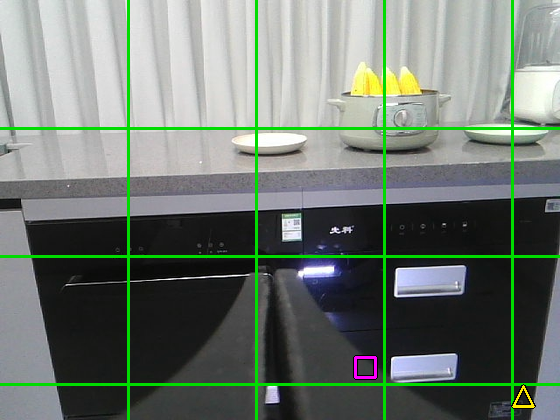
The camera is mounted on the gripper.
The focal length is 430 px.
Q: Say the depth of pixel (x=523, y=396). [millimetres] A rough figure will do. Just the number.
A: 1117
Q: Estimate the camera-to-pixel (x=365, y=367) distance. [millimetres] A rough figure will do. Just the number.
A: 74
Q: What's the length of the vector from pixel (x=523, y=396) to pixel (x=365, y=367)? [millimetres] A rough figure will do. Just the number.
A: 1314
